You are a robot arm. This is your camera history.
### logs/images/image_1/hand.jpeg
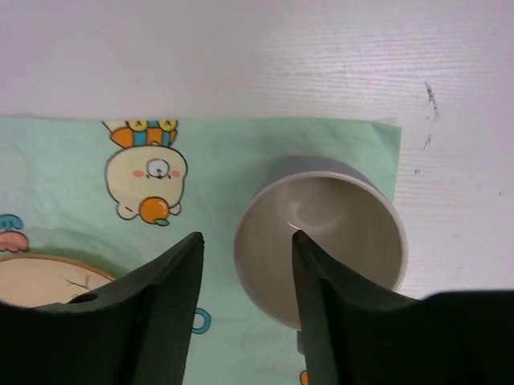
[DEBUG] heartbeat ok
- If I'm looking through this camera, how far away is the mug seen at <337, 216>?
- 24.0 cm
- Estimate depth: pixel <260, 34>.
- 22.4 cm
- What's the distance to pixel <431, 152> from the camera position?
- 23.3 cm
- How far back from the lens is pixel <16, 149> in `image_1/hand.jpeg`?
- 26.5 cm
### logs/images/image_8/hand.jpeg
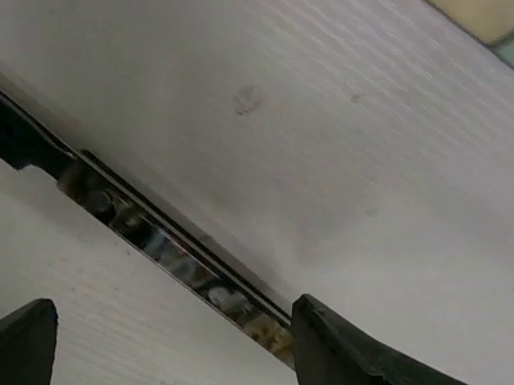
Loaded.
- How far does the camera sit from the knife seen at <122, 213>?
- 15.2 cm
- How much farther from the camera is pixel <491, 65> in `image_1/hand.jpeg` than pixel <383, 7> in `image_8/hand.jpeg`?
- 8.9 cm
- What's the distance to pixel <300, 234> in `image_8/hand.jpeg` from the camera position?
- 15.7 cm
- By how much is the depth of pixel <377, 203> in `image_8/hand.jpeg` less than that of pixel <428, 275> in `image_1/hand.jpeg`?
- 10.6 cm
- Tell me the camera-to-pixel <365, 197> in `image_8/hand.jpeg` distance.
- 15.1 cm
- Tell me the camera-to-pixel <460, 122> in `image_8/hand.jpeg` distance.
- 13.9 cm
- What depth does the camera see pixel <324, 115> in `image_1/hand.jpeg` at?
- 23.3 cm
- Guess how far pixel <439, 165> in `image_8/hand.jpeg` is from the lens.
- 14.5 cm
